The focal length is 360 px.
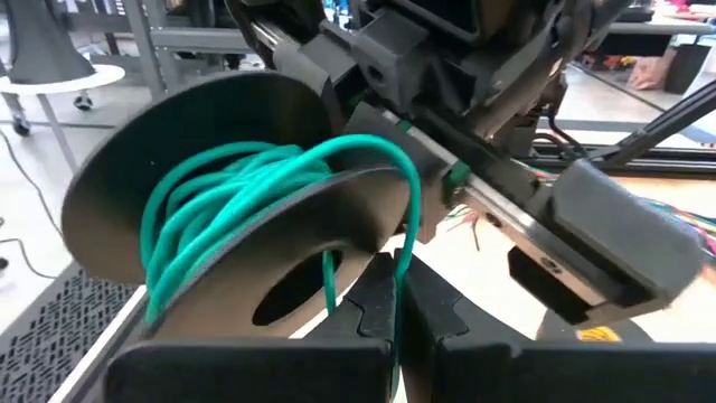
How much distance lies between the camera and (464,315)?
0.066 metres

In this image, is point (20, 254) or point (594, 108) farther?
point (594, 108)

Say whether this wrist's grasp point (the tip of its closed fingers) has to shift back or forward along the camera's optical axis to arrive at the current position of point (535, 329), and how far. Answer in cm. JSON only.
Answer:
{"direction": "forward", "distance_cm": 18.0}

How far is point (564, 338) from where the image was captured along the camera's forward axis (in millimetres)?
262

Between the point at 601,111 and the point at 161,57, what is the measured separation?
3309mm

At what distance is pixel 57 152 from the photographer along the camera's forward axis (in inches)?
89.36

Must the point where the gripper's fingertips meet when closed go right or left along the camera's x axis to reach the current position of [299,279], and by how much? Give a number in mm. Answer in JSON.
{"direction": "left", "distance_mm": 26}

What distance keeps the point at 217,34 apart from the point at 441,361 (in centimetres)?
226.3

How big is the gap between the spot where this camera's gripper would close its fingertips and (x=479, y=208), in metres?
0.032

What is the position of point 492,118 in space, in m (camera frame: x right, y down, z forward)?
(0.045, -0.030, 0.125)

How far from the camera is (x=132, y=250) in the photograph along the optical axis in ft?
0.267

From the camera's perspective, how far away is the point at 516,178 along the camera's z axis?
10.2cm

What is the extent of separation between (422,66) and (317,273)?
6.8 centimetres

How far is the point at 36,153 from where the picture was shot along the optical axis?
2246 mm

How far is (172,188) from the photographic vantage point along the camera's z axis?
8.0 cm

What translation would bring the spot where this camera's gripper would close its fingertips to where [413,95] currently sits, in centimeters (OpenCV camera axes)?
(0.6, -5.3, 0.2)

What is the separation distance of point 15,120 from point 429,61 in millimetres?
3459

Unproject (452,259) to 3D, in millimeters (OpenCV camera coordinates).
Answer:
(91, 54, 360)

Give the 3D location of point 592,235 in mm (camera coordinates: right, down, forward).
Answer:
(52, 7, 80)

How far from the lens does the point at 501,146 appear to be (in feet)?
1.695

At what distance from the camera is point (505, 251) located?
0.370 metres

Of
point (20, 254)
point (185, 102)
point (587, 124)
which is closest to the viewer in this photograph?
point (185, 102)

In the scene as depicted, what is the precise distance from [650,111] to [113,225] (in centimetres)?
392.8

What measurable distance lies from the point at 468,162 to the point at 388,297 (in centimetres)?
5.4

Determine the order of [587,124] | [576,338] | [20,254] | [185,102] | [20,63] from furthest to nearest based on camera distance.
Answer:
1. [587,124]
2. [20,254]
3. [20,63]
4. [576,338]
5. [185,102]

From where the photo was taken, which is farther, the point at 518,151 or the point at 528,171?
the point at 518,151
